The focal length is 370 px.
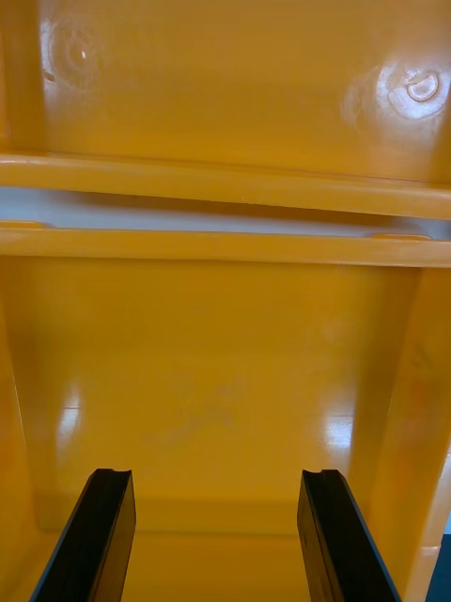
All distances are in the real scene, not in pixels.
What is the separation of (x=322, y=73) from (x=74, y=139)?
15.8cm

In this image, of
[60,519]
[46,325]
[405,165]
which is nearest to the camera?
[405,165]

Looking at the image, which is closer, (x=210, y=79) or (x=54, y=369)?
(x=210, y=79)

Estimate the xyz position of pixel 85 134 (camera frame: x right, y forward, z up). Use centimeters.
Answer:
(-8.3, 23.1, 10.5)

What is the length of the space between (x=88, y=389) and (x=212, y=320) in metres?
0.114

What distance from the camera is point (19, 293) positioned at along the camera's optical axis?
0.265m

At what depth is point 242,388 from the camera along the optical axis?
0.963ft

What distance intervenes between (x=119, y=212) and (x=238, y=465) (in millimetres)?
227

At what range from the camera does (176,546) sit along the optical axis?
33.1 cm

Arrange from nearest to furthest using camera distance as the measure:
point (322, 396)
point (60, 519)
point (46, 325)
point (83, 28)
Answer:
point (83, 28) → point (46, 325) → point (322, 396) → point (60, 519)

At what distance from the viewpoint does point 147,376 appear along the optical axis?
0.288m

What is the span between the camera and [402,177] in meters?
0.243

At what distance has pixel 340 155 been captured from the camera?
23.7 cm

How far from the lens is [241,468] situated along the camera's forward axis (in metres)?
0.318

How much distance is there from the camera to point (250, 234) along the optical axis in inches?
7.41

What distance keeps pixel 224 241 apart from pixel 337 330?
0.136m

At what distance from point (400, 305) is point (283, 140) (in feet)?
0.478

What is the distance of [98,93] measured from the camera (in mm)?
224

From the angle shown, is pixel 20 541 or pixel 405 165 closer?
pixel 405 165

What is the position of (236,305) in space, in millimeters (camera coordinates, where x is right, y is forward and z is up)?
(14, 271, -3)

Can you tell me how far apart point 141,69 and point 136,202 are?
79mm

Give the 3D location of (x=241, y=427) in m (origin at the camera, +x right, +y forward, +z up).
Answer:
(0.020, 0.305, -0.104)
